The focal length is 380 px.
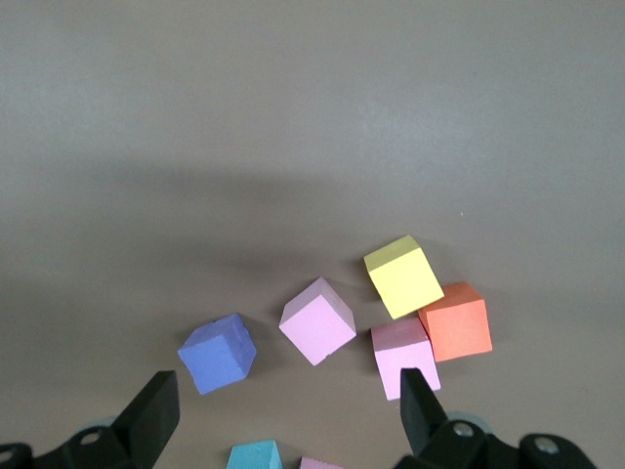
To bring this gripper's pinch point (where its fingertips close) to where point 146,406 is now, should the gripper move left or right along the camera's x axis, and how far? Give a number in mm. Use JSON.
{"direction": "left", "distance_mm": 43}

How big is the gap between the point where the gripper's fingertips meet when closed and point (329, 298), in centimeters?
24.6

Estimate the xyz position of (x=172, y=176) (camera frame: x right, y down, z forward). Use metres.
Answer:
(-0.165, -0.069, 0.437)

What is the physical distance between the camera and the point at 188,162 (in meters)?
0.433

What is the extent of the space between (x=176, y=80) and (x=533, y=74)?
38.3 centimetres

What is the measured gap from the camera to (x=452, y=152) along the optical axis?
0.413 metres

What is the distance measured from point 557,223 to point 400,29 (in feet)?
0.895

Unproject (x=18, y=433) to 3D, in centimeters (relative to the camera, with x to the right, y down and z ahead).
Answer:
(-41.4, 27.5, 52.4)

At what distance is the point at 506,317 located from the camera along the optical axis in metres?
0.447

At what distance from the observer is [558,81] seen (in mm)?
392

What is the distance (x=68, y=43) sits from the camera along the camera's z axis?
1.358 feet

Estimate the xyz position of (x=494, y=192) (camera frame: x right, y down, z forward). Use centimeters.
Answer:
(20.0, -4.8, 41.9)

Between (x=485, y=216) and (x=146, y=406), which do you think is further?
(x=485, y=216)

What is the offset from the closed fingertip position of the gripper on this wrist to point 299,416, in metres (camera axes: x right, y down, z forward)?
(-0.010, 0.177, 0.328)

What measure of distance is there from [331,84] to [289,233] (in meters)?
0.171

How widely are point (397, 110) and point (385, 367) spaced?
27.8 centimetres

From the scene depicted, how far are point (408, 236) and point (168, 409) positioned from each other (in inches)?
13.27

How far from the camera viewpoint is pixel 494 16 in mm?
383

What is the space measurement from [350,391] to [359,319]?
0.098m

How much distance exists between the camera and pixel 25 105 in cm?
43.1

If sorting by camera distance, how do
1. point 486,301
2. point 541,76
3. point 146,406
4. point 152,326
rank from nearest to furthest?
point 146,406
point 541,76
point 486,301
point 152,326

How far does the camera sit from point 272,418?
1.625 feet

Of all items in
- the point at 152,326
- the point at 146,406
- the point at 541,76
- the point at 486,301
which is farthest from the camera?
the point at 152,326

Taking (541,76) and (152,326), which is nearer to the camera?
(541,76)

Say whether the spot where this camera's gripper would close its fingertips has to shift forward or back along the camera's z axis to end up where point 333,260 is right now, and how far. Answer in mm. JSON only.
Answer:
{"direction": "forward", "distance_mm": 283}

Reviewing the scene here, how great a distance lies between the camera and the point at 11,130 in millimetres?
438
